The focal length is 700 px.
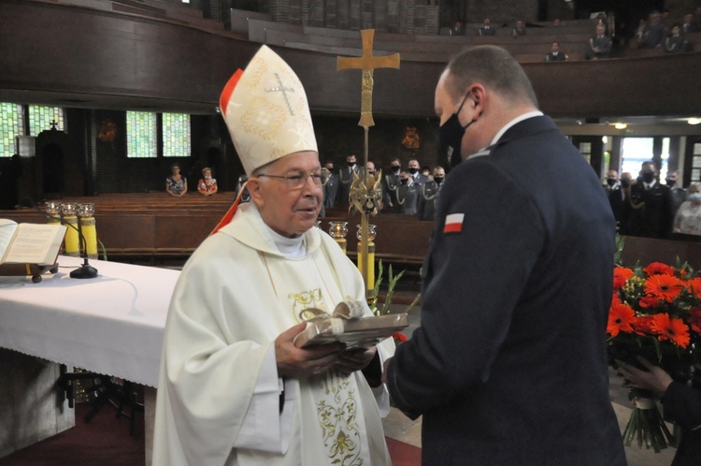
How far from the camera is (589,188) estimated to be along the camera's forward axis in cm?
155

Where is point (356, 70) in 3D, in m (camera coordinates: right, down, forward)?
(0.13, -3.46, 14.89)

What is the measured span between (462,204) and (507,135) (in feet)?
0.74

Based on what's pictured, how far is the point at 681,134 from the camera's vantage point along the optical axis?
53.6 ft

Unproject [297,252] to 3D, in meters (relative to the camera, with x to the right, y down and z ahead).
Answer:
(-0.15, 0.06, 2.04)

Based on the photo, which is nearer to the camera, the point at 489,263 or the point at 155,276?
the point at 489,263

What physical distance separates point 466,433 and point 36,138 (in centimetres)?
1503

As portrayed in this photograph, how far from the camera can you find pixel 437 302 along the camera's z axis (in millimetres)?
1435

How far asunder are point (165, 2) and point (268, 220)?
1427 cm

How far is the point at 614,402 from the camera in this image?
5035mm

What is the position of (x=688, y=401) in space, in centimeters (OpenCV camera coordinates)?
(98, 49, 202)

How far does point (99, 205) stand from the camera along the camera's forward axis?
10.3 m

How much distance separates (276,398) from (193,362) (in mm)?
223

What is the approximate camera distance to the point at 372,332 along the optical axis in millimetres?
1592

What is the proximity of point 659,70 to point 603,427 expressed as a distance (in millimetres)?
13109

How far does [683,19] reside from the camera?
1606cm

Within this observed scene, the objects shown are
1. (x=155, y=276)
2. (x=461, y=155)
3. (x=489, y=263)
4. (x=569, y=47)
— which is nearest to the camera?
(x=489, y=263)

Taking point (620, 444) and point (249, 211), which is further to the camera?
point (249, 211)

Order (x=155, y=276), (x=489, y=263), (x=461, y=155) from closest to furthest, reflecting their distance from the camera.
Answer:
(x=489, y=263) < (x=461, y=155) < (x=155, y=276)

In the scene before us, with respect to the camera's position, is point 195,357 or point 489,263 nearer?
point 489,263

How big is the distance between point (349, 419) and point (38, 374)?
8.49ft

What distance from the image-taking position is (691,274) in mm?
2637

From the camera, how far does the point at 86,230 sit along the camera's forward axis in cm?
409
